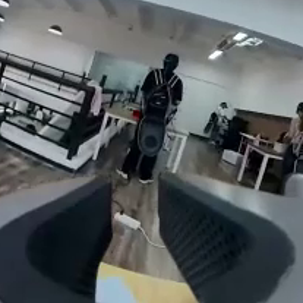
How much farther than the point at (144, 2) is the point at (43, 154) from the camera? Don't use digits. -> thirty-seven centimetres
How far does the camera sit from the point at (154, 110)? Don't use digits. -> two hundred sixty-four centimetres
What is the Euclidean distance between the point at (142, 113) and the point at (148, 4)? Don't use digits. -> one hundred thirty-three centimetres
